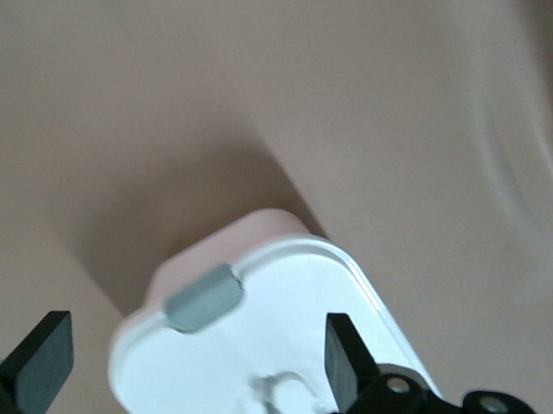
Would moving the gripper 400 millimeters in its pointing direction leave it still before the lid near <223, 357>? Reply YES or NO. NO
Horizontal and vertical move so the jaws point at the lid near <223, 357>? 8 millimeters to the right / 111 millimeters down
